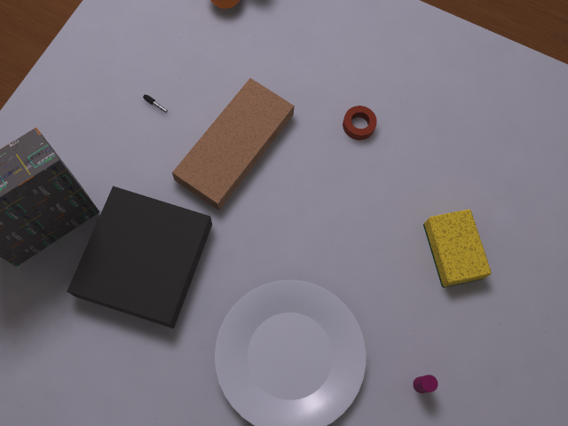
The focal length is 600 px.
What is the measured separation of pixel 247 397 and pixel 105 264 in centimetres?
29.1

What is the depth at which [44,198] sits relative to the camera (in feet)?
2.718

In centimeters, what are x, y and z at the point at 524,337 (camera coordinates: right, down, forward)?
(37.7, 19.6, 93.9)

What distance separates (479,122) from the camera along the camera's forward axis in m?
1.058

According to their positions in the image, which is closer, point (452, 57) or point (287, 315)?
point (287, 315)

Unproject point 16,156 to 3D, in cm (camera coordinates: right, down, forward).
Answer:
(-34.7, -7.3, 77.5)

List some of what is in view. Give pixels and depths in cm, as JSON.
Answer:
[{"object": "plate", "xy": [290, 355], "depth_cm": 91.2}, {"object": "cylinder", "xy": [425, 383], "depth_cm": 86.2}, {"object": "sponge", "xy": [456, 248], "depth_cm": 94.3}]

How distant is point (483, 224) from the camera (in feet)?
3.269

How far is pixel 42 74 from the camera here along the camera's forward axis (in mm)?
1052

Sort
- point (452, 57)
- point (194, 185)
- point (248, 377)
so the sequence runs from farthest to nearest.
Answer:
1. point (452, 57)
2. point (194, 185)
3. point (248, 377)

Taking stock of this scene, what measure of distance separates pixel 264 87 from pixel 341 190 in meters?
0.219

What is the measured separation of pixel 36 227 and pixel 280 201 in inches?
14.85

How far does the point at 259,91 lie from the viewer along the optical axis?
40.13 inches

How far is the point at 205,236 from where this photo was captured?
37.26 inches

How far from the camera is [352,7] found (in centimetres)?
112.4

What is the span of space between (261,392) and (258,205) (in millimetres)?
297

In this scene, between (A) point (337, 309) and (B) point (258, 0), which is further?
(B) point (258, 0)

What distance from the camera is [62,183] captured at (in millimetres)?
827
